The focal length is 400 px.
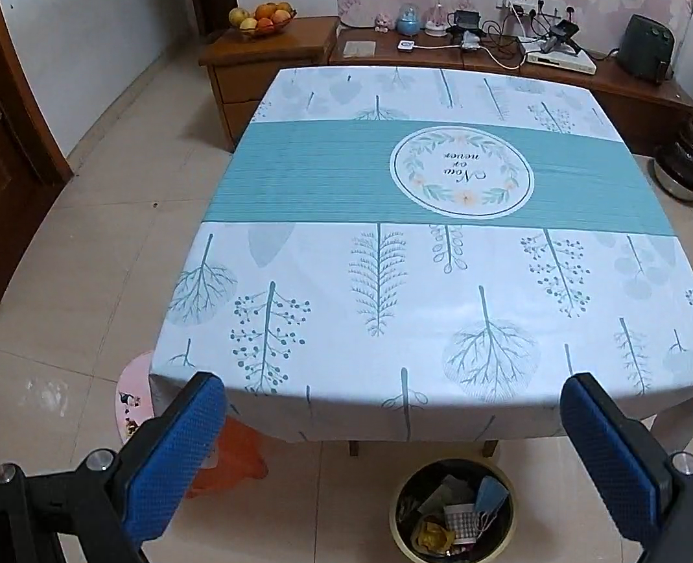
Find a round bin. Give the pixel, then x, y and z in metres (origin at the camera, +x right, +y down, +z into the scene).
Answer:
(453, 515), at (0.193, 0.455, 0.654)

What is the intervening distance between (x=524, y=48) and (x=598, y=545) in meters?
1.773

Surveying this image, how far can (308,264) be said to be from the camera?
0.435 metres

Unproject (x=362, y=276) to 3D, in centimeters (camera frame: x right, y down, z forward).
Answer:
(1.6, -0.5, 42.1)

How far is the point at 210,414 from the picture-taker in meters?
0.109

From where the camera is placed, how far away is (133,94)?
2.155 metres

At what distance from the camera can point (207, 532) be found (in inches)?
31.97

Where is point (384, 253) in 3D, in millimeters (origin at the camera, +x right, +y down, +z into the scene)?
(41, -30, 435)

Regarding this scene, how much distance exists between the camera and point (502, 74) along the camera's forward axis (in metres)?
1.291

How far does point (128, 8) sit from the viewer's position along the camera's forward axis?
1.866 meters

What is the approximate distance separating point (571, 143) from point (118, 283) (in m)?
1.428

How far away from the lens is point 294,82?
690 mm

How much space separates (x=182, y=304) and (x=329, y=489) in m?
0.669

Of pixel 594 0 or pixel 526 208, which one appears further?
pixel 594 0

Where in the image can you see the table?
(325, 279)

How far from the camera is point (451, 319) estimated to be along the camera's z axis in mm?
382

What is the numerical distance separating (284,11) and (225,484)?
1559 mm

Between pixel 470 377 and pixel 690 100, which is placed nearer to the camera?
pixel 470 377

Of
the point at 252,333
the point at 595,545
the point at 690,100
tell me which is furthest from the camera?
the point at 690,100
